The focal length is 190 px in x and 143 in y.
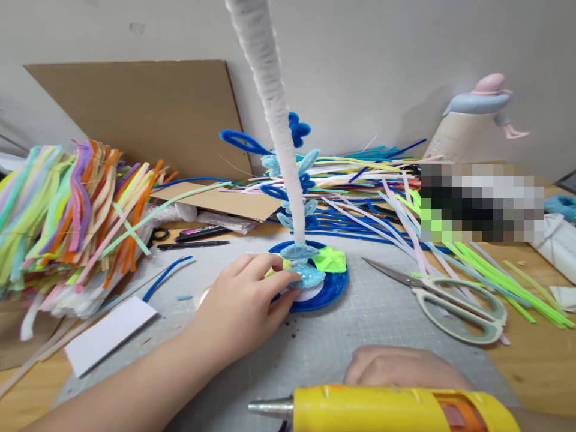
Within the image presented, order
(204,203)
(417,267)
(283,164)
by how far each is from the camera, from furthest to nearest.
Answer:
(204,203) → (417,267) → (283,164)

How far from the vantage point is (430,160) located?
40.8cm

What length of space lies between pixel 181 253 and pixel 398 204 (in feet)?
1.353

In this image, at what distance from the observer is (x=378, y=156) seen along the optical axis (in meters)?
0.433

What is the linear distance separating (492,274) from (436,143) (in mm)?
340

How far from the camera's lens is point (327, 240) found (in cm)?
33.4

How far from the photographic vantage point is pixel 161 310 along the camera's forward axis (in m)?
0.271

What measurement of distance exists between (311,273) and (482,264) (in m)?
0.243

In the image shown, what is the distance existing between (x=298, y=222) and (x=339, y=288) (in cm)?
12.6

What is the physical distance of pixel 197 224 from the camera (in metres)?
0.396

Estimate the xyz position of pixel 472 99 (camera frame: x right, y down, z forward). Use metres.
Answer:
(0.314, -0.263, 0.310)

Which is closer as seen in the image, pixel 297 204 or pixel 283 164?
pixel 283 164

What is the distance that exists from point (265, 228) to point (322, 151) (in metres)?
0.295

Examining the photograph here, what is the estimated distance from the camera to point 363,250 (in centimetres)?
30.9

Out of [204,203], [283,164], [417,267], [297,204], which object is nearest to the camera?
[283,164]

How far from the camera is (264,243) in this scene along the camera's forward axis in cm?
34.1

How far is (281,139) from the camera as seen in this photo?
0.160 meters

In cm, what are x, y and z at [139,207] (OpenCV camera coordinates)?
(-26.9, -2.1, 35.5)

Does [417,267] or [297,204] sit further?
[417,267]

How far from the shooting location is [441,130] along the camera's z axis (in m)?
0.369

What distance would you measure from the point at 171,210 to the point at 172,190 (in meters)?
0.084

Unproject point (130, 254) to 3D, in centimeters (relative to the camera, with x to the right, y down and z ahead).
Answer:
(-25.3, 8.2, 31.6)
